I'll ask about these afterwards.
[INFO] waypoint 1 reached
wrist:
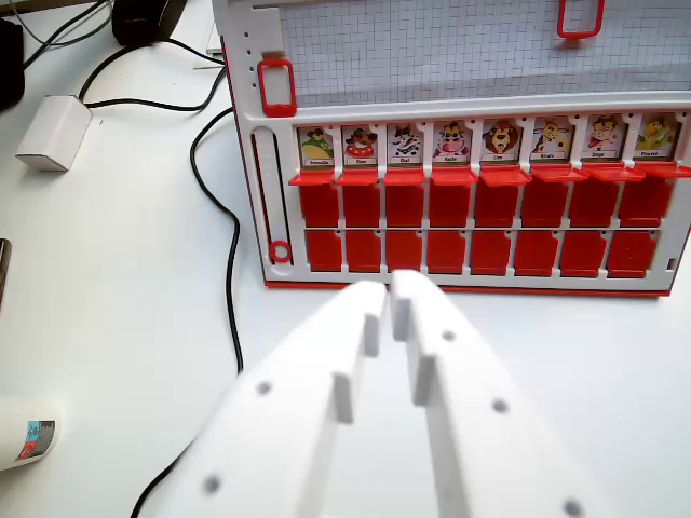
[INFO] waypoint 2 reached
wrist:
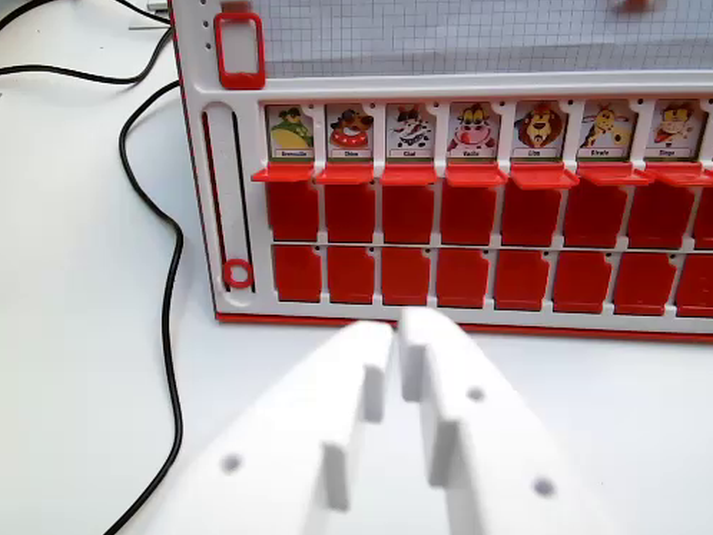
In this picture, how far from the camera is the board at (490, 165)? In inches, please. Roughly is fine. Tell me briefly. About 10 in.
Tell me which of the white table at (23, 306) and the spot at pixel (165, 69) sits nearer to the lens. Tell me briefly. That would be the white table at (23, 306).
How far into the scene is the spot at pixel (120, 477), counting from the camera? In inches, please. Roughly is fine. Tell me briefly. Estimated at 10 in.
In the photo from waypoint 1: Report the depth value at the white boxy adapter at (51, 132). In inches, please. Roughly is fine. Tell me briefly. Depth: 16 in.
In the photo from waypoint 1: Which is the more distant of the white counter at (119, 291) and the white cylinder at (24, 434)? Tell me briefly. It would be the white counter.
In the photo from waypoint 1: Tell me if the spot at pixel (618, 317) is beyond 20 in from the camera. no
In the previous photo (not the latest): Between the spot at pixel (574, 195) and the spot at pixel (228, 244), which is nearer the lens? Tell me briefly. I'd say the spot at pixel (574, 195).
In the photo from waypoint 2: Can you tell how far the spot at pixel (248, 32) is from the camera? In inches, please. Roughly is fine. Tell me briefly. Depth: 9 in.
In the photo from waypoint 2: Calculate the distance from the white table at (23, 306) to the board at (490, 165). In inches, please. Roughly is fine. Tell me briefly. It comes to 12 in.
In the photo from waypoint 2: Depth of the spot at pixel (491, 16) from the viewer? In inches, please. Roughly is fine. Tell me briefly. Estimated at 9 in.
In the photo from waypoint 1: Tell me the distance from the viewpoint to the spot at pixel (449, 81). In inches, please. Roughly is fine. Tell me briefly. I'd estimate 9 in.
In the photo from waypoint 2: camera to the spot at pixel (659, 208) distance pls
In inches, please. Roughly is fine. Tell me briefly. 10 in or so.
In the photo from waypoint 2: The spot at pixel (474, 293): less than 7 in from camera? no
